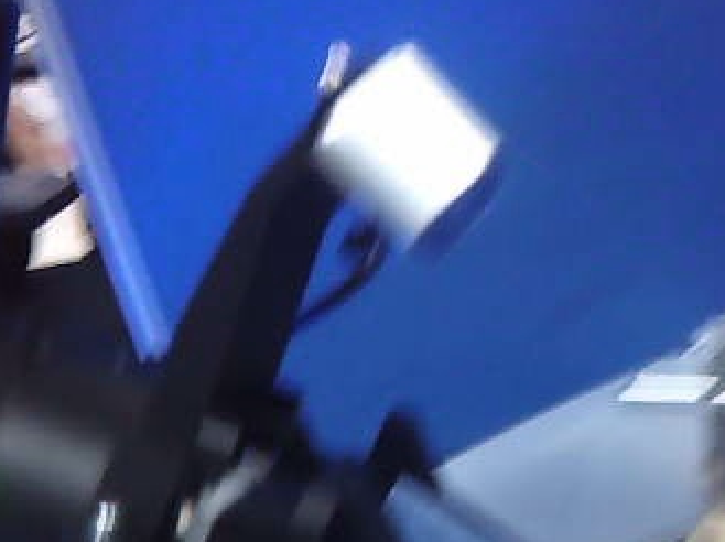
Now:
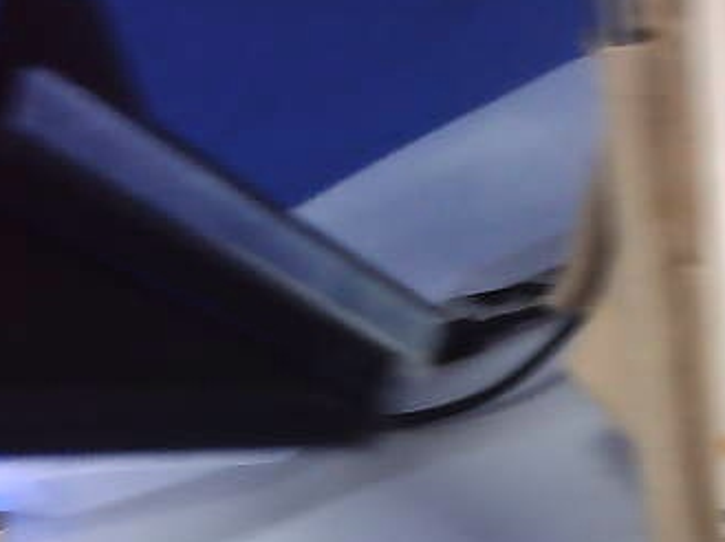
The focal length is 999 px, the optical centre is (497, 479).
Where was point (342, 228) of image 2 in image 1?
[469, 485]
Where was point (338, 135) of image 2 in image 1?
[467, 400]
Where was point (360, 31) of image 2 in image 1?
[498, 331]
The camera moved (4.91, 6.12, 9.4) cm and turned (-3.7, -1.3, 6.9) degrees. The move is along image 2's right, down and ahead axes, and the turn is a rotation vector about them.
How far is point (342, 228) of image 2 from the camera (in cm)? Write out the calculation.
Same point in image 1: (469, 485)
Lens distortion: small
Corrected for the turn = (469, 485) rotated by (3.7, 1.3, -6.9) degrees = (489, 423)
Shift in y = 423 − 228 = 195 px
Pixels from centre = 423 − 479 = -56 px
Depth = (focal length × move down − pixels from centre × move ahead) ÷ shift = (999 × 6.12 − (-56) × 9.4) ÷ 195 = (6113.88 − (-526.4)) ÷ 195 = 6640.28 ÷ 195 = 34.1 cm
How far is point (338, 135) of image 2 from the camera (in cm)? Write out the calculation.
Same point in image 1: (467, 400)
Lens distortion: small
Corrected for the turn = (467, 400) rotated by (3.7, 1.3, -6.9) degrees = (476, 338)
Shift in y = 338 − 135 = 203 px
Pixels from centre = 338 − 479 = -141 px
Depth = (focal length × move down − pixels from centre × move ahead) ÷ shift = (999 × 6.12 − (-141) × 9.4) ÷ 203 = (6113.88 − (-1325.4)) ÷ 203 = 7439.28 ÷ 203 = 36.6 cm
